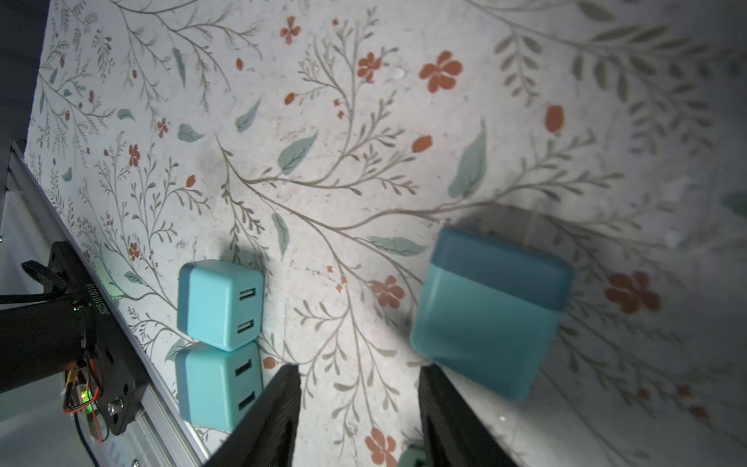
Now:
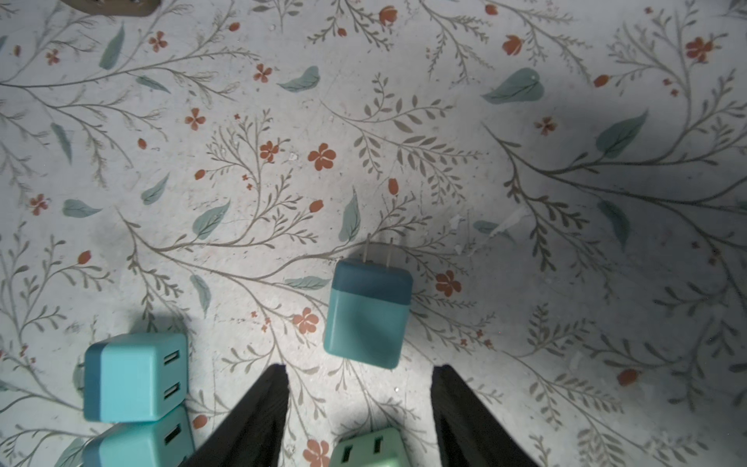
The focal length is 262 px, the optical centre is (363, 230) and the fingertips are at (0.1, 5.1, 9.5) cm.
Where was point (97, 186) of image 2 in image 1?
[202, 111]
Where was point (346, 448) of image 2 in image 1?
[418, 461]
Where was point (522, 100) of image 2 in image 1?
out of view
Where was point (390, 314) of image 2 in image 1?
[521, 318]
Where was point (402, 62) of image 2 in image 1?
out of view
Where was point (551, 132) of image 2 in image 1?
out of view
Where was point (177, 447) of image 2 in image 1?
[247, 381]
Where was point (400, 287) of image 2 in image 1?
[547, 281]
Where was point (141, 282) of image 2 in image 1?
[231, 213]
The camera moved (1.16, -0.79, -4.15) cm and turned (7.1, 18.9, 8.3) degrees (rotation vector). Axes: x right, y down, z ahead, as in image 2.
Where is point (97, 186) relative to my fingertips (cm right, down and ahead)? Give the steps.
In image 1: (202, 111)
Lens distortion: small
Corrected for the turn = (202, 111) rotated by (-7.1, -18.9, -8.3) degrees = (40, 154)
Parallax in x = 40 - 97 = -57 px
Pixels from centre = 40 - 363 = -323 px
Depth = (focal length × move right - pixels from centre × move ahead) / parallax = (262 × 1.16 - (-323) × (-4.15)) / (-57) = (303.92 - 1340.45) / (-57) = -1036.53 / (-57) = 18.2 cm
Right of the camera ≈ -18.6 cm
Down from the camera ≈ -2.8 cm
From the fingertips = (right, down, depth) - fingertips = (-18.6, -2.8, 18.2) - (0.1, 5.1, 9.5) = (-18.7, -7.9, 8.7) cm
Would closing now pinch that exact spot? no
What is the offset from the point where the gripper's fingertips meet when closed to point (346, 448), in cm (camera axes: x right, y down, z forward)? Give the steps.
In image 1: (418, 461)
Lens distortion: small
Corrected for the turn = (418, 461) rotated by (-7.1, -18.9, -8.3) degrees = (370, 510)
Parallax in y = 510 - 448 = 62 px
Pixels from centre = 510 - 230 = 280 px
Depth = (focal length × move down - pixels from centre × move ahead) / parallax = (262 × (-0.79) - 280 × (-4.15)) / 62 = (-206.98 - (-1162)) / 62 = 955.02 / 62 = 15.4 cm
Right of the camera ≈ -1.0 cm
Down from the camera ≈ 12.0 cm
From the fingertips = (right, down, depth) - fingertips = (-1.0, 12.0, 15.4) - (0.1, 5.1, 9.5) = (-1.1, 6.9, 5.9) cm
Would closing now pinch that exact spot? no
